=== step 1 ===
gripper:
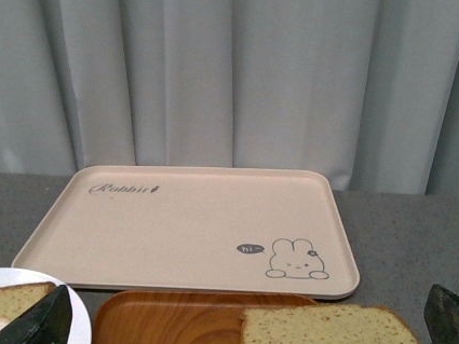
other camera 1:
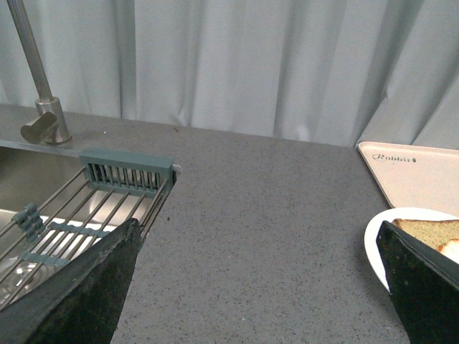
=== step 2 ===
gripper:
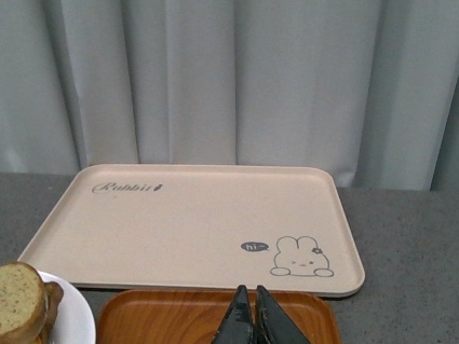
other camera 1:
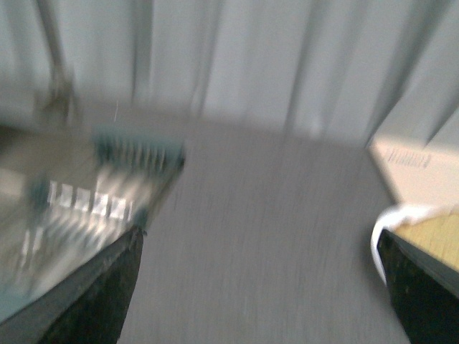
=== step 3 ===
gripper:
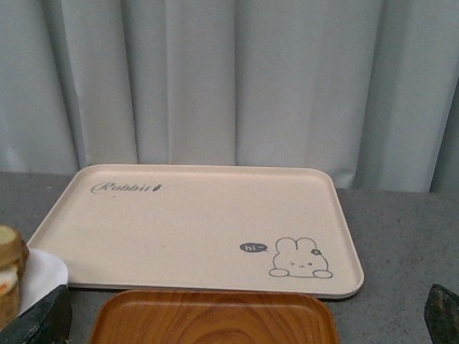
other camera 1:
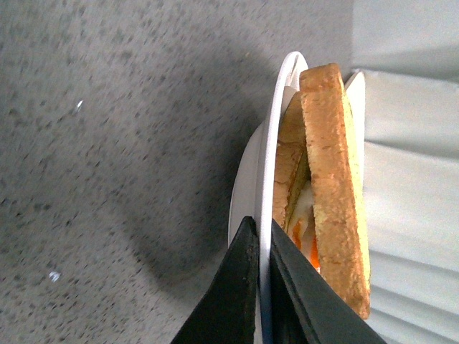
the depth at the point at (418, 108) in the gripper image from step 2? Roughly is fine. The range from the camera to the point at (418, 108) in the gripper image from step 2 is 0.58 m.
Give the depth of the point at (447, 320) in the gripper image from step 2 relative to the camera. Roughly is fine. Looking through the camera, the point at (447, 320) in the gripper image from step 2 is about 0.41 m away.
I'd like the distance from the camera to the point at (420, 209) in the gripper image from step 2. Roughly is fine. The camera is separated from the point at (420, 209) in the gripper image from step 2 by 0.59 m.
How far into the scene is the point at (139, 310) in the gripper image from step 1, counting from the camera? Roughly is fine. The distance between the lens and the point at (139, 310) in the gripper image from step 1 is 0.41 m.
